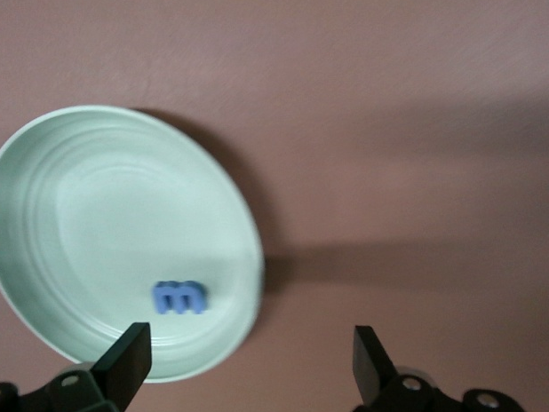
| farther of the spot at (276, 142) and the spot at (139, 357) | The spot at (276, 142) |
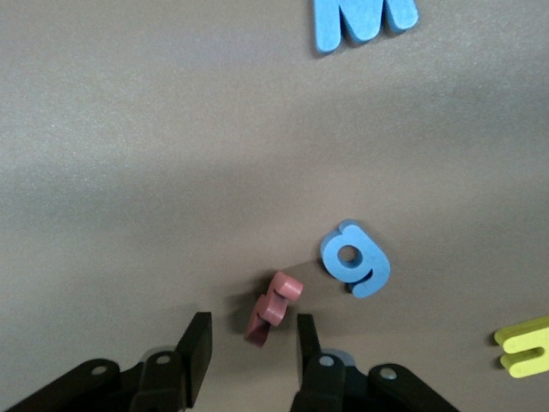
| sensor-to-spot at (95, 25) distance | 140 mm |
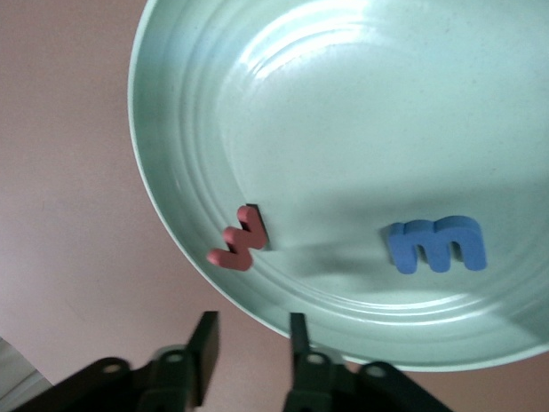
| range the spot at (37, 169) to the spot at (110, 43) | 148 mm |
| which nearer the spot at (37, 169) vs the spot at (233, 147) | The spot at (233, 147) |
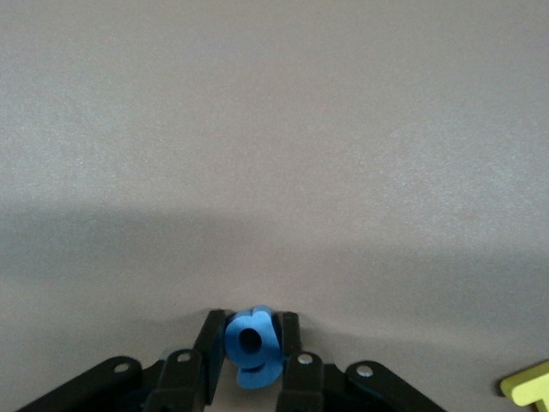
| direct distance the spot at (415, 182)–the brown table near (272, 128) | 69 mm |
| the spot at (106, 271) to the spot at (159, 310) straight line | 30 mm |
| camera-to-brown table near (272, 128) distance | 157 mm |
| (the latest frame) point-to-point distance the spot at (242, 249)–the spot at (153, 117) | 73 mm |
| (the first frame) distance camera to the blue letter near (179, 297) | 246 mm |
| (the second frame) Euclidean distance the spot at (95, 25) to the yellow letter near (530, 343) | 237 mm |
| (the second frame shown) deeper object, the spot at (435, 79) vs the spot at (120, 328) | The spot at (120, 328) |
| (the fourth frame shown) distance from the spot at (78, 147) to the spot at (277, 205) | 95 mm |
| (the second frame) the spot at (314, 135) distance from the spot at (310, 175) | 17 mm |
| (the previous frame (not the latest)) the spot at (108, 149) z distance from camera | 220 mm |
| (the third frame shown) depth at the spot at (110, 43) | 175 mm |
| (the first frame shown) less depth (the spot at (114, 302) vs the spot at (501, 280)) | The spot at (501, 280) |
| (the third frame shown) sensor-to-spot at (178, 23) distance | 136 mm |
